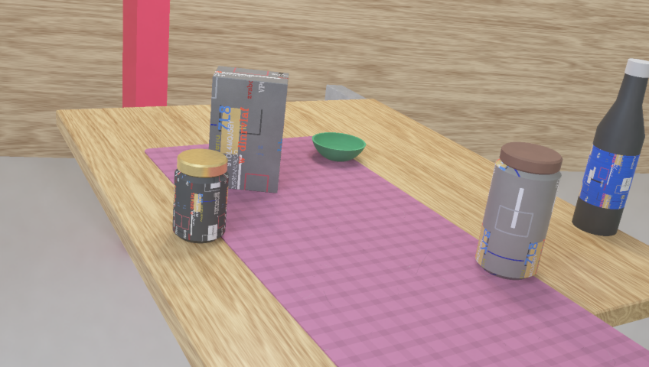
how far past the jar located at x=200, y=196 is the box located at x=249, y=125, depth-wise
(in cm) Roughly is fine.
~15 cm
Please tell me whether the bowl located at x=338, y=143 or the spot at x=494, y=218 is farther from the camera.
the bowl located at x=338, y=143
What's the distance from my viewpoint to the spot at x=8, y=204? (in cm) Roughly is fine.
~272 cm
What depth would a depth sensor at the camera report for the spot at x=272, y=79? (in cm) Roughly is fine.
~91 cm
Under 40 cm from the camera, the spot at x=536, y=167?
no
Between the spot at x=56, y=336 and the spot at x=456, y=238, which is at greater depth?
the spot at x=56, y=336
Say whether the spot at x=154, y=40 is located less than 100 cm from the camera that shot this.
no
